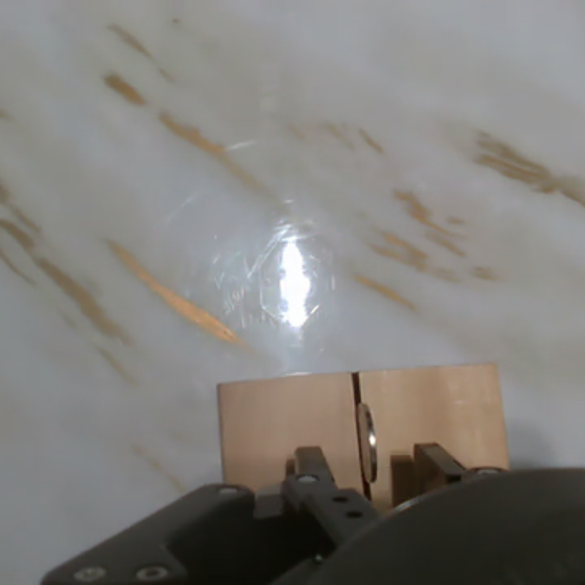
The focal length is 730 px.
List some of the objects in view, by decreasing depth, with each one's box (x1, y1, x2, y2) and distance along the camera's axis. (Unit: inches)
- wooden block: [359, 364, 509, 512]; 9.7 in
- wooden block: [218, 374, 362, 491]; 9.7 in

